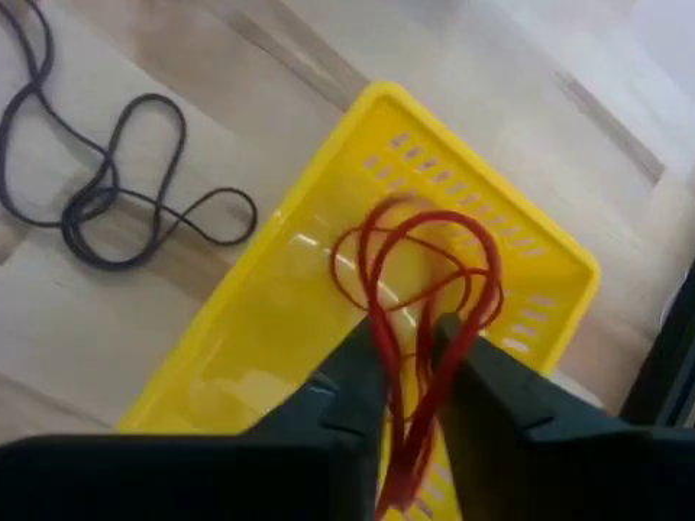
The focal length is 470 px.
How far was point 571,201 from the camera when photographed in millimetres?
232

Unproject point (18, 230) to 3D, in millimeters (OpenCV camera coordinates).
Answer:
(-118, -11, 174)

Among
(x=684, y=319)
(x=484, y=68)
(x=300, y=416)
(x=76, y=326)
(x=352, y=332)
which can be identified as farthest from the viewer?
(x=684, y=319)

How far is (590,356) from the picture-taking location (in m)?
0.235

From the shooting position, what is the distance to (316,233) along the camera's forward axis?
0.196 meters

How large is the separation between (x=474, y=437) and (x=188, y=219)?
14.6 cm

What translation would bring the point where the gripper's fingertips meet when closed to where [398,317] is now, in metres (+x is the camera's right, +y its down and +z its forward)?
(0.006, 0.007, 0.097)

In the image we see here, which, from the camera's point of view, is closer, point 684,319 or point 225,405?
point 225,405

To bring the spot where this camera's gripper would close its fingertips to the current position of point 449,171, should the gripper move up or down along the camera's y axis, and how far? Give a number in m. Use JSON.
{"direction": "up", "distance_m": 0.049}

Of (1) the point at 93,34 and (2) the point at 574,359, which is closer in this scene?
(1) the point at 93,34

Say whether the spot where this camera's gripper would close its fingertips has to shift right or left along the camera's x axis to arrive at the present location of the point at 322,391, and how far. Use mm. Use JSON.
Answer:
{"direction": "left", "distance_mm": 20}

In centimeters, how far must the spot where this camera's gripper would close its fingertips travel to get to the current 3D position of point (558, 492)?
5.8

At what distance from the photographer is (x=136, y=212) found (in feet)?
0.600

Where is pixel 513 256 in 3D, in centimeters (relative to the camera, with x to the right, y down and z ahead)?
(6.7, -0.2, 18.7)

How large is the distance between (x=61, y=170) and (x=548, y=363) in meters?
0.191

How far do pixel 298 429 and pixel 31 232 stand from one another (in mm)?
162

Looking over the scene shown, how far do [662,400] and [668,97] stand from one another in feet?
0.532

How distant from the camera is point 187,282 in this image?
18.8 centimetres

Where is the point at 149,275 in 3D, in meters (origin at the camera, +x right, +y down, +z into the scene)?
(-0.076, 0.006, 0.185)

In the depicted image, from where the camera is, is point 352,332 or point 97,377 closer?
point 352,332

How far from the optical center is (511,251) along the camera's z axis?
0.604 feet

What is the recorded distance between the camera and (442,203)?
0.604 ft

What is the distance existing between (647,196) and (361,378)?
0.787 ft

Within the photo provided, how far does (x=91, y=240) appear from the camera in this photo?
0.179 m

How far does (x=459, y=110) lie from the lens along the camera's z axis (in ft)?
0.710

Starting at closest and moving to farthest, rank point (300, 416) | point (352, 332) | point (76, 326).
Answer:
point (300, 416) < point (352, 332) < point (76, 326)

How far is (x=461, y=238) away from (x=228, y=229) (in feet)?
0.322
